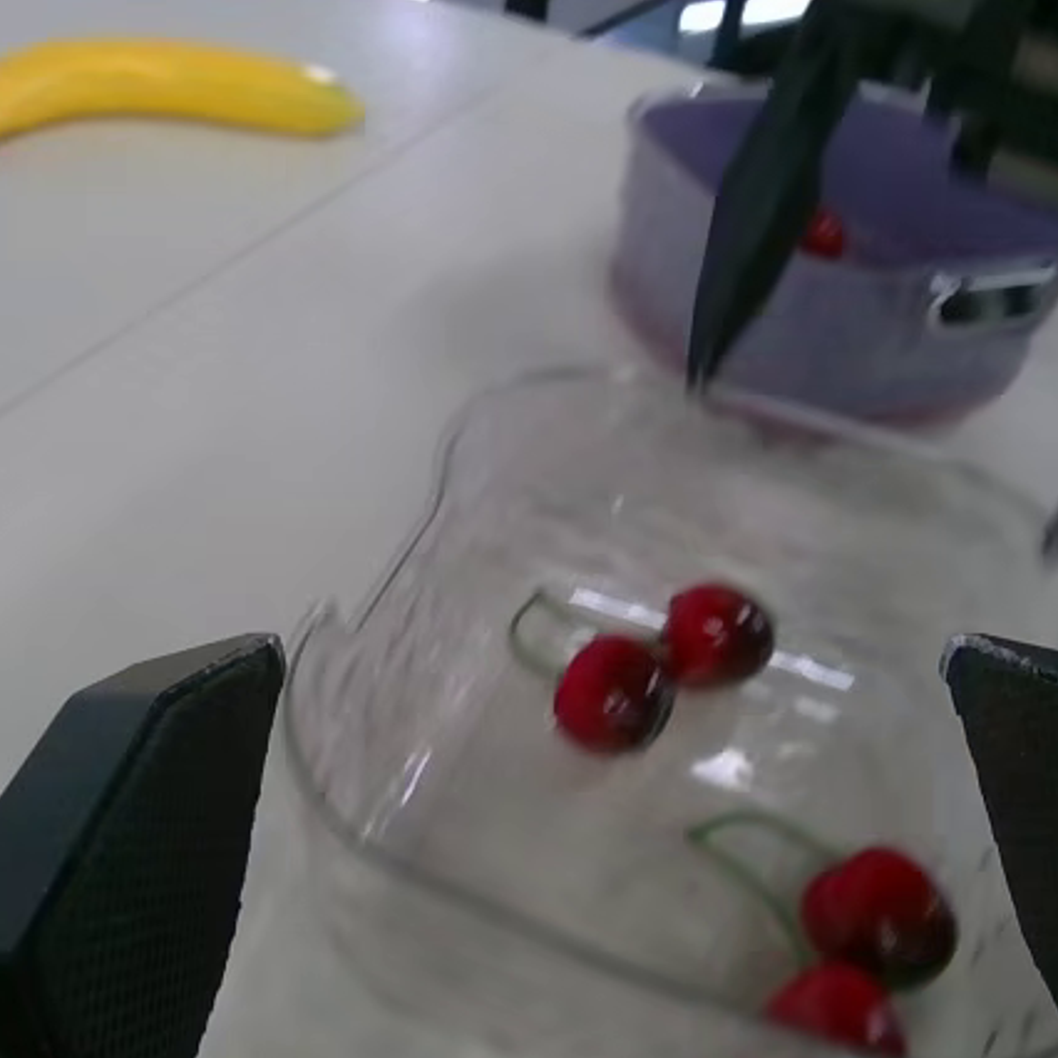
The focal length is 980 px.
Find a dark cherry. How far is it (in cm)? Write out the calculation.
Pixel: (835, 1002)
Endpoints: (833, 1038), (856, 967)
Size in the image = √((856 − 833)² + (1038 − 967)²) = 75 px
Actual size ≈ 1.5 cm
Distance = focal length × actual size / size in the image = 980 × 1.5 / 75 = 19.6 cm
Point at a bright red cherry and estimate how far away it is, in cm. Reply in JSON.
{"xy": [875, 915], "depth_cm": 20.6}
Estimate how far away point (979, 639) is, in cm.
9.9
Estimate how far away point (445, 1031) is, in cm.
19.7
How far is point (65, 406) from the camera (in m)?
0.32
